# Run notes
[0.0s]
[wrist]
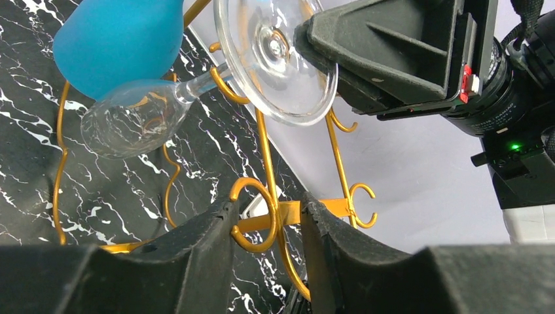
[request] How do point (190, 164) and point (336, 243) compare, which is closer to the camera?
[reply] point (336, 243)
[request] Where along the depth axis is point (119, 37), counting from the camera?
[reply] 210 mm
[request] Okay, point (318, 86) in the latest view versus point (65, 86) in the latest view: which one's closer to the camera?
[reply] point (318, 86) in the latest view
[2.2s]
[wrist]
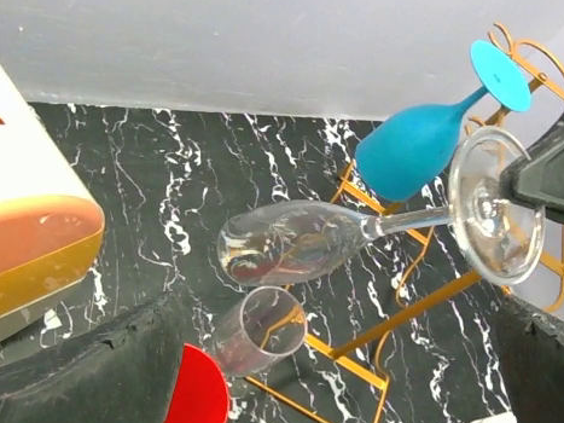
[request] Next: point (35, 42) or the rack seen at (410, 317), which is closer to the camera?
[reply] the rack seen at (410, 317)
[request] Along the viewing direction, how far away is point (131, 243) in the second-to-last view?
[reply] 391 mm
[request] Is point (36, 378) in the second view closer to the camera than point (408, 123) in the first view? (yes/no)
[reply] yes
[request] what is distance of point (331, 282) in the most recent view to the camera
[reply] 682 mm
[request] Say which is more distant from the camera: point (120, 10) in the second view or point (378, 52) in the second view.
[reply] point (378, 52) in the second view
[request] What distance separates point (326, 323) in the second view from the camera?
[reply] 650 mm
